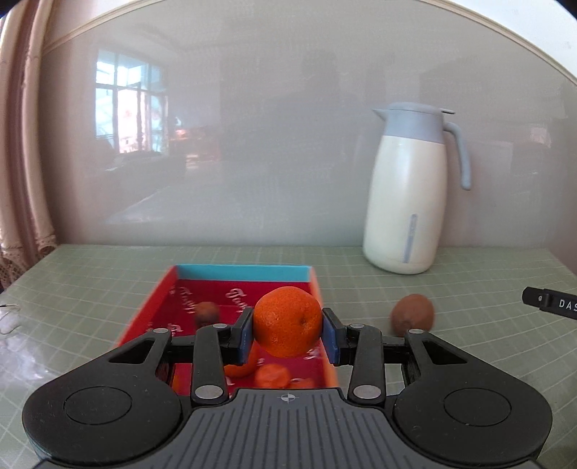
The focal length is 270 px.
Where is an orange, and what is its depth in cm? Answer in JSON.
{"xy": [287, 316], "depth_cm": 12.0}
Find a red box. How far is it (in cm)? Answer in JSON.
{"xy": [235, 287], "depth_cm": 31.5}
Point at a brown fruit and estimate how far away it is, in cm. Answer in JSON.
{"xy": [413, 311], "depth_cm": 26.0}
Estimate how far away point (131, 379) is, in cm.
5.9
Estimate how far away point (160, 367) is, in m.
0.072
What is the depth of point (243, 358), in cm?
9.8
